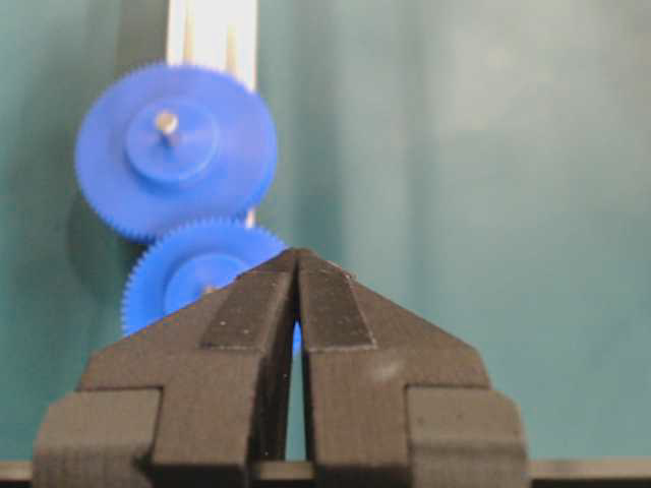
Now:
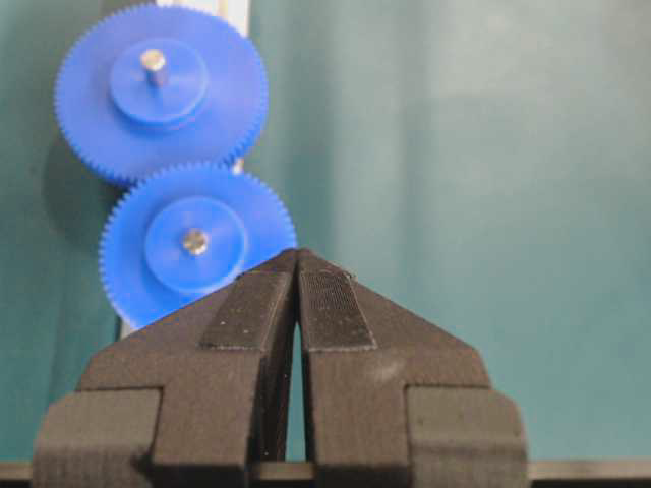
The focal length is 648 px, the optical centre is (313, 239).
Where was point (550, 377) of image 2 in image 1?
[566, 411]
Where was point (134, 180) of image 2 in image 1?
[153, 238]
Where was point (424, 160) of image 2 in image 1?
[432, 199]
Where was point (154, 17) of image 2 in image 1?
[165, 77]
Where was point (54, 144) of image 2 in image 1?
[74, 202]
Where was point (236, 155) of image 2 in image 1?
[248, 208]
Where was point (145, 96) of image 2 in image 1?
[160, 155]
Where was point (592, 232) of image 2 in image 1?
[601, 263]
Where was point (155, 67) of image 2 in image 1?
[168, 128]
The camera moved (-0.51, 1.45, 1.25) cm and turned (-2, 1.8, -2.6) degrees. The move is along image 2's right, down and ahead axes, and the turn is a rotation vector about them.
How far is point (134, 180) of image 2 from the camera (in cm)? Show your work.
Same point in image 1: (153, 238)
Lens distortion: small
Corrected for the turn = (153, 238) rotated by (2, -1.8, 2.6) degrees = (132, 207)
Disparity in y = 207 − 180 = 27 px
Pixels from centre = 207 − 239 = -32 px
Depth = (focal length × move down − pixels from centre × move ahead) / disparity = (648 × 1.45 − (-32) × 1.25) / 27 = (939.6 − (-40)) / 27 = 979.6 / 27 = 36.3 cm
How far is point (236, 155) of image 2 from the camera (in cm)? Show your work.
Same point in image 1: (248, 208)
Lens distortion: small
Corrected for the turn = (248, 208) rotated by (2, -1.8, 2.6) degrees = (229, 182)
Disparity in y = 182 − 155 = 27 px
Pixels from centre = 182 − 239 = -57 px
Depth = (focal length × move down − pixels from centre × move ahead) / disparity = (648 × 1.45 − (-57) × 1.25) / 27 = (939.6 − (-71.25)) / 27 = 1010.85 / 27 = 37.4 cm
